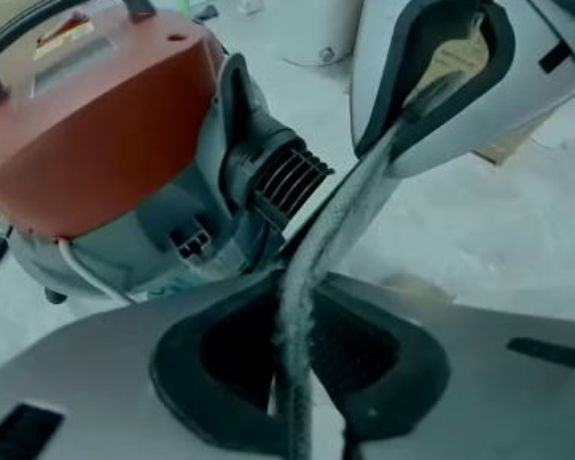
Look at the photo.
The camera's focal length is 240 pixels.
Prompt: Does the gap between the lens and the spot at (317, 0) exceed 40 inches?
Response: no

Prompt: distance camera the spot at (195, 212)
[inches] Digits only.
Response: 6.4

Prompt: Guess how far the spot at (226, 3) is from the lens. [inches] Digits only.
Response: 37.6

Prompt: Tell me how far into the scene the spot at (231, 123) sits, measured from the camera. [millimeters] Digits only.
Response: 117

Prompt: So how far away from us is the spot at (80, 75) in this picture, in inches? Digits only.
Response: 3.4

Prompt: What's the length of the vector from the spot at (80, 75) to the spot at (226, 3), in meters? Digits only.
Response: 1.495

